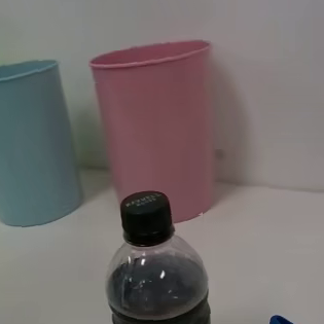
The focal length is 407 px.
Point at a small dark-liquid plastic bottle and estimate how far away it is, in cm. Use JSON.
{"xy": [160, 316], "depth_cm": 24.6}
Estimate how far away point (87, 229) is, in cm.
59.0
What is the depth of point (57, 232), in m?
0.593
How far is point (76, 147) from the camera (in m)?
0.796
